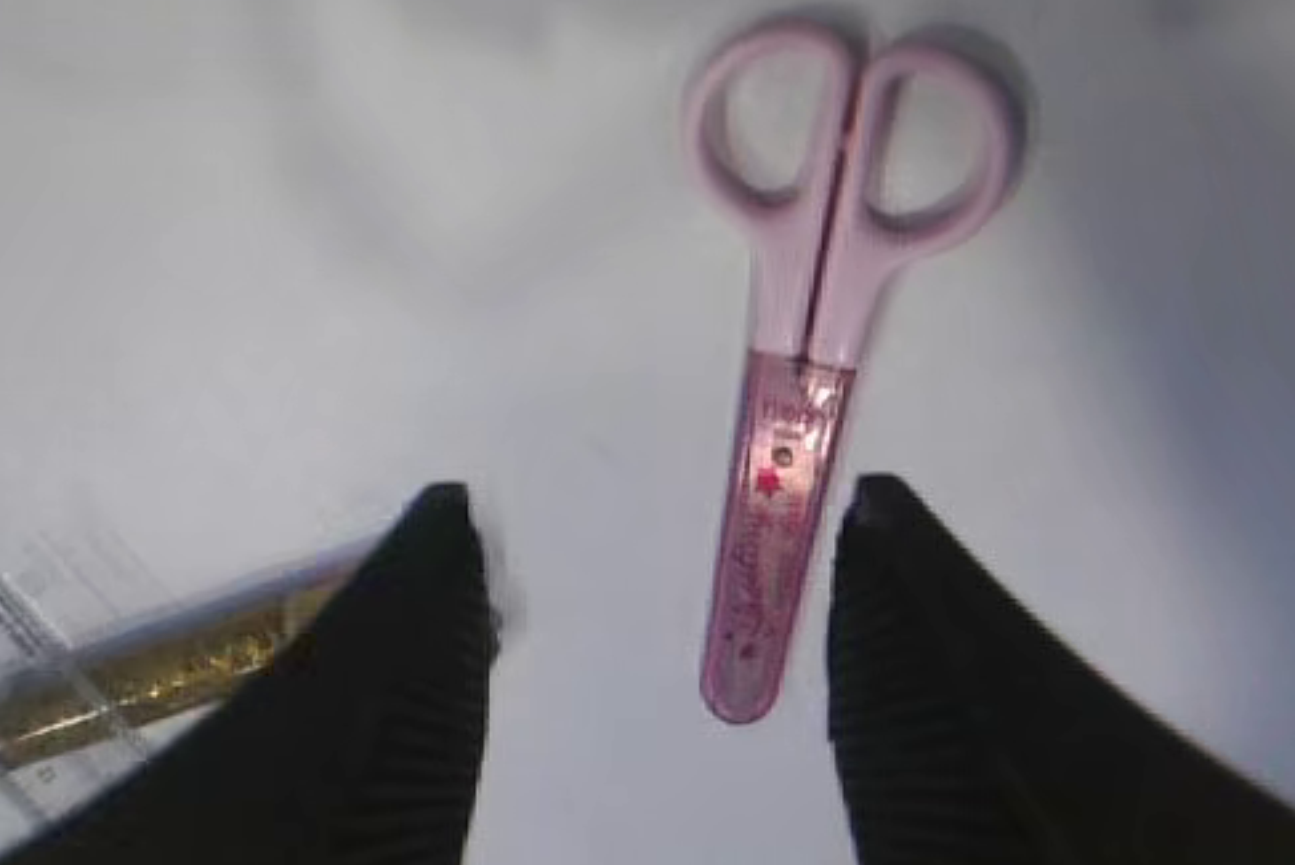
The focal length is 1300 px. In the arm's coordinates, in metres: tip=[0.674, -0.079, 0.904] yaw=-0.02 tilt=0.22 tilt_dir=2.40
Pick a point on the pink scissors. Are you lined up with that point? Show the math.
Pink scissors: at (815, 376)
Going straight down, the gripper lands at: (738, 227)
Offset right in the picture ~ 0.013 m
Offset up in the picture ~ -0.025 m
Picture right, in the arm's axes = (cos(yaw), sin(yaw)) = (cos(-0.02), sin(-0.02)) = (1.000, -0.020)
Picture up, in the arm's axes = (-sin(yaw), cos(yaw)) = (0.020, 1.000)
Move = offset right * picture right + offset up * picture up = 0.013 * (1.000, -0.020) + (-0.025) * (0.020, 1.000) = (0.012, -0.025) m
New position = tip + move = (0.674, -0.079) + (0.012, -0.025) = (0.686, -0.104) m
Distance to move = sqrt(0.012**2 + (-0.025)**2) = 0.028 m
Lined up (within 0.02 m)? 0.028 >= 0.02, so no
